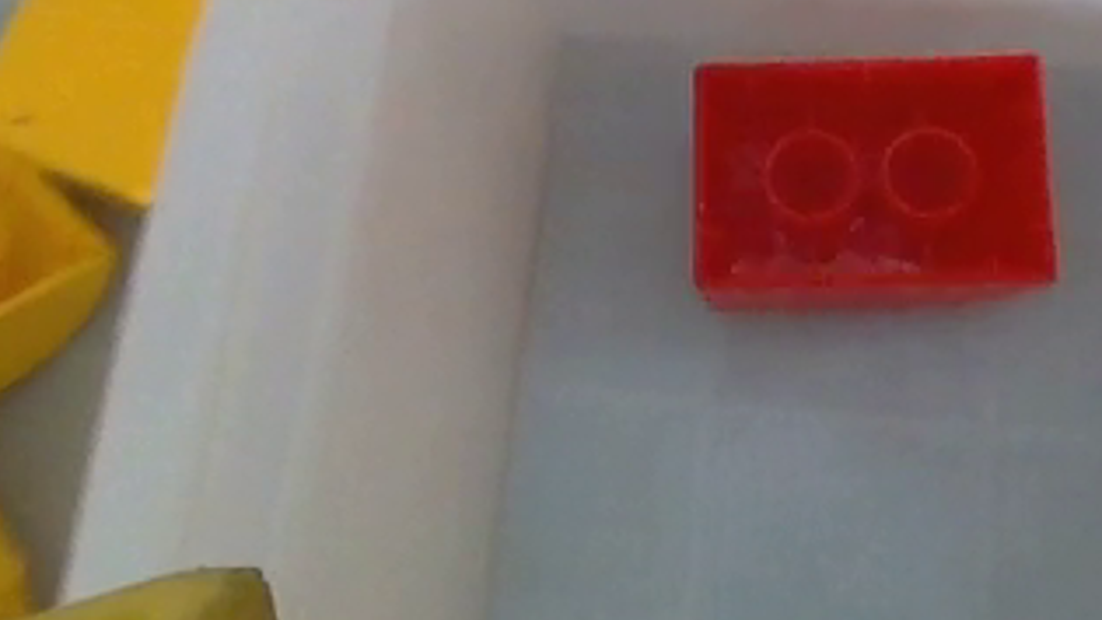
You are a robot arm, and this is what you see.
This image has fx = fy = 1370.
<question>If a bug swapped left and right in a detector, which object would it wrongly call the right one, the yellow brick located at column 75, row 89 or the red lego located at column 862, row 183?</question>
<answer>the yellow brick</answer>
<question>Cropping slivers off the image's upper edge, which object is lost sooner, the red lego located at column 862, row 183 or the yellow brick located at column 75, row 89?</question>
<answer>the yellow brick</answer>
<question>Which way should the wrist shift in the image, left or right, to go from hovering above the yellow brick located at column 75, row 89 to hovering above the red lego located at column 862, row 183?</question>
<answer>right</answer>
